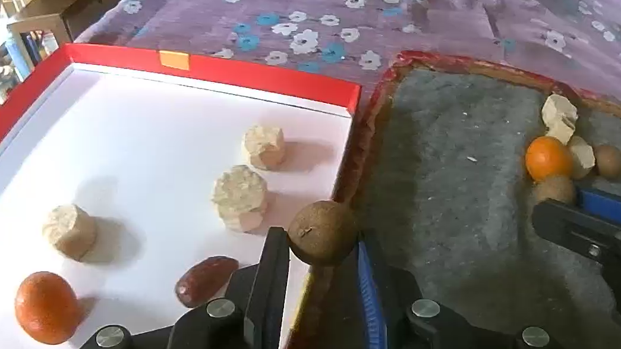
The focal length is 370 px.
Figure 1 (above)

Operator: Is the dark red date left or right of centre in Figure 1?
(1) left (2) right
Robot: (1) left
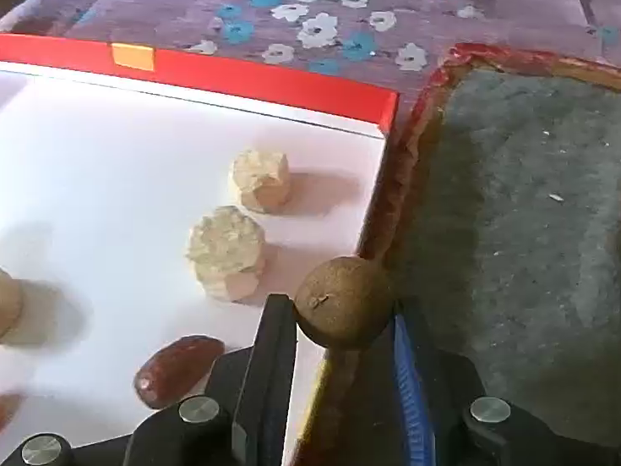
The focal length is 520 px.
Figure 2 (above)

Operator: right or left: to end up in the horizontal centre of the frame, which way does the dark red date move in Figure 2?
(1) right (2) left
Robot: (1) right
